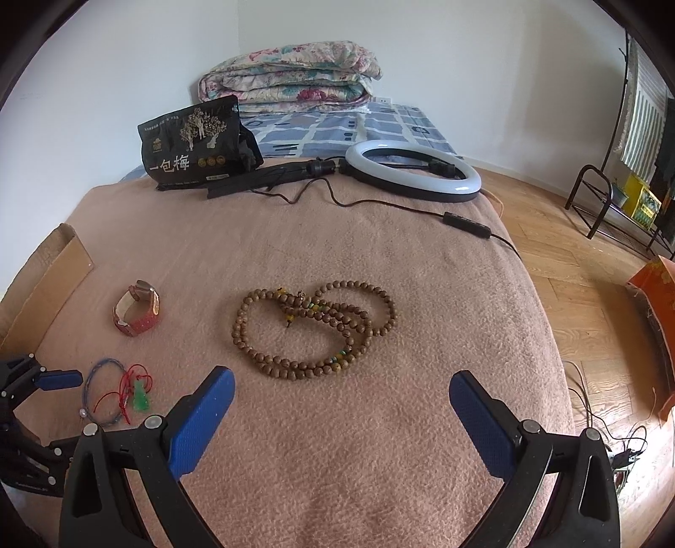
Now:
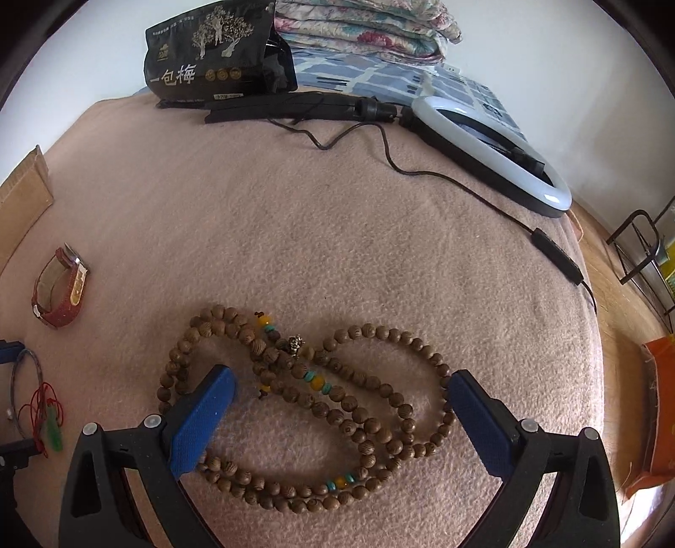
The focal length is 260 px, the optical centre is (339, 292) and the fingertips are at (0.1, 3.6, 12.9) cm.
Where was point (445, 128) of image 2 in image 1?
[368, 167]
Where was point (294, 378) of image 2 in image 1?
[304, 311]
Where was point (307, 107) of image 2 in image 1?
[275, 177]
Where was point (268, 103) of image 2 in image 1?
[248, 179]
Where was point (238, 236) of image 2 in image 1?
[257, 260]
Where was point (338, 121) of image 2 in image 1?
[297, 182]
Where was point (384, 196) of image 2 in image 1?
[335, 222]
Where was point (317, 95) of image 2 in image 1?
[280, 168]
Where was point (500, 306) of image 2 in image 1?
[416, 261]
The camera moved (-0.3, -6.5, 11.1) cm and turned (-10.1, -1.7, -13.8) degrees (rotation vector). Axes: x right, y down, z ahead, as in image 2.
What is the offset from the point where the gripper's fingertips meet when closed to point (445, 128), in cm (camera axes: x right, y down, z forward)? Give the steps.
Same point in image 1: (368, 167)
Lens distortion: too large to triangulate
Estimated depth: about 21.2 cm
Right of the camera: about 10.9 cm
Down from the camera: about -16.9 cm
From the fingertips = (right, down, depth) - fingertips = (10.9, -16.9, 21.2) - (0.1, 3.6, 12.9) = (10.8, -20.5, 8.3) cm
Between the fingers? no
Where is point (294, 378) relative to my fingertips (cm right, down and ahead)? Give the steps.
Same point in image 1: (304, 311)
Lens distortion: small
Without the rotation = (304, 311) rotated by (10.1, 1.7, 13.8) degrees = (314, 257)
Disparity in y = 257 - 378 = -121 px
Pixels from centre = 257 - 292 = -35 px
Depth = (focal length * move down - pixels from centre * move ahead) / disparity = (260 * (-6.5) - (-35) * 11.1) / (-121) = (-1690 - (-388.5)) / (-121) = -1301.5 / (-121) = 10.8 cm
Right of the camera: about -1.9 cm
Down from the camera: about 3.7 cm
From the fingertips = (right, down, depth) - fingertips = (-1.9, 3.7, 10.8) - (0.1, 3.6, 12.9) = (-2.0, 0.1, -2.1) cm
Between the fingers? maybe
